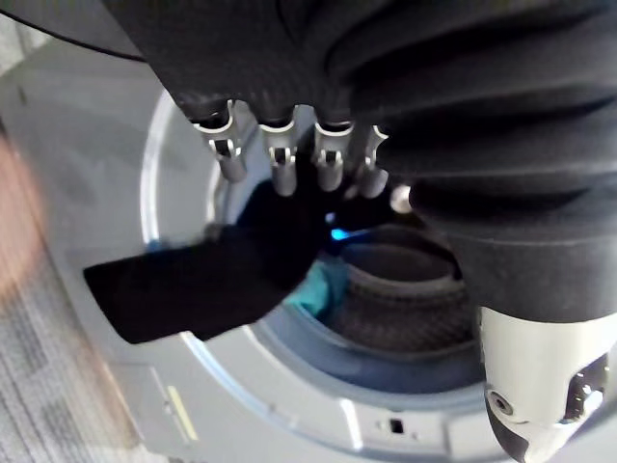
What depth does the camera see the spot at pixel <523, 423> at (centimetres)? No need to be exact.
About 10 cm
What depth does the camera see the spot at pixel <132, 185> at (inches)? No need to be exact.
About 11 in
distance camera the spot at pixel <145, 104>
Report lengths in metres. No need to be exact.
About 0.26 m
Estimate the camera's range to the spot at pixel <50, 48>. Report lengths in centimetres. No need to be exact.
About 28 cm
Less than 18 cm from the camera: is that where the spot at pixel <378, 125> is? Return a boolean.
True
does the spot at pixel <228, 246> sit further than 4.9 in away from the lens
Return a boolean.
True
